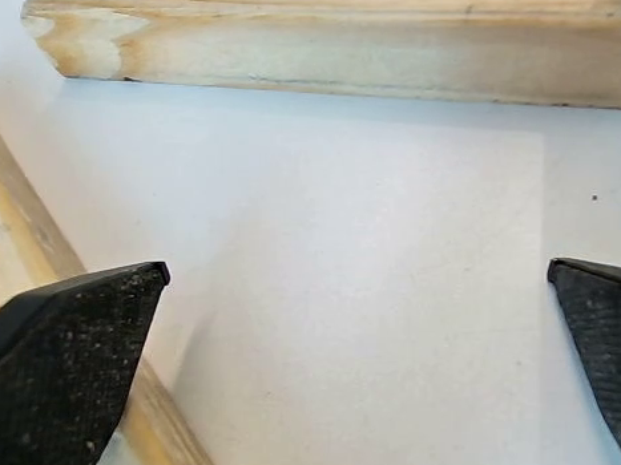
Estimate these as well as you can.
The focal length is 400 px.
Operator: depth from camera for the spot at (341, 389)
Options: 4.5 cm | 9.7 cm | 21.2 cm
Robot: 9.7 cm
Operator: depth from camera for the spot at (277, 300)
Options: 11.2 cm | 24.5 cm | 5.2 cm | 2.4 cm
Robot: 11.2 cm
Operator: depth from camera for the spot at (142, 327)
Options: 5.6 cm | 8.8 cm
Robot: 8.8 cm
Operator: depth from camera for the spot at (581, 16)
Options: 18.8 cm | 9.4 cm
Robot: 9.4 cm
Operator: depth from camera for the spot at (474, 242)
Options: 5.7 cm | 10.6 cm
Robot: 10.6 cm
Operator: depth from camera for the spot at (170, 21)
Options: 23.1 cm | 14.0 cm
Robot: 14.0 cm
